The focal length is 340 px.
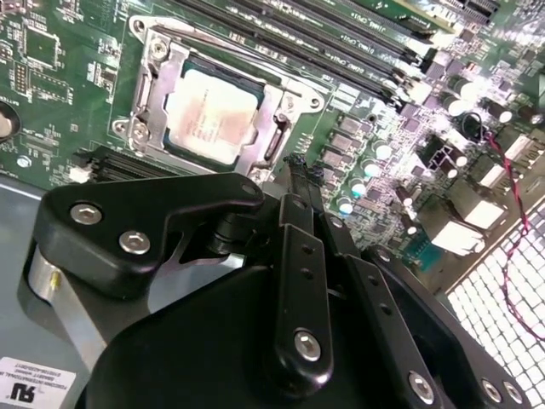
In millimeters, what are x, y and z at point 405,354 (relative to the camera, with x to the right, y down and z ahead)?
(28, 32, 71)

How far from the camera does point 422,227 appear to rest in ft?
0.70

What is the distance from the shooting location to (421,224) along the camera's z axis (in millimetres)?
204

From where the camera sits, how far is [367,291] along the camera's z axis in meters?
0.09

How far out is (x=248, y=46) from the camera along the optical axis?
163 millimetres

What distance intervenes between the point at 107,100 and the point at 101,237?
141mm

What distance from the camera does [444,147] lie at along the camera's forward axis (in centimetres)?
17.7

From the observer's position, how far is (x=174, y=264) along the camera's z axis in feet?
0.32

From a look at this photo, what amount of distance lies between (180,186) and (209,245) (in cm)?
2.3

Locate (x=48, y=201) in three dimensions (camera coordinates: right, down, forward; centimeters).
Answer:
(-4.6, 0.0, 6.9)

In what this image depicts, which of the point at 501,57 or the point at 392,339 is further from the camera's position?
the point at 501,57

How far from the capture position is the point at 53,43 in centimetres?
16.8

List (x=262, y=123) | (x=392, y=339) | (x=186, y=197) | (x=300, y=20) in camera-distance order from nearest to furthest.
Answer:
(x=392, y=339)
(x=186, y=197)
(x=300, y=20)
(x=262, y=123)

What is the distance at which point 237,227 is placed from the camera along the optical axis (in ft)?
0.35

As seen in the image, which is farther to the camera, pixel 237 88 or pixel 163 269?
pixel 237 88

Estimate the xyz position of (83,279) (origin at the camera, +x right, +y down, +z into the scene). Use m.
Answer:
(-0.038, 0.016, 0.068)

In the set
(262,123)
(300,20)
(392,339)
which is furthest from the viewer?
(262,123)

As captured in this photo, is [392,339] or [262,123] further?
[262,123]

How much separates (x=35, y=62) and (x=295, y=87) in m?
0.14

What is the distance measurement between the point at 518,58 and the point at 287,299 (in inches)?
6.84

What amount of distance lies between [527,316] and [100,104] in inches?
9.30

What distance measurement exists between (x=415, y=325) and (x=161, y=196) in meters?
0.08

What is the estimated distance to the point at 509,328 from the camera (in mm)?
156
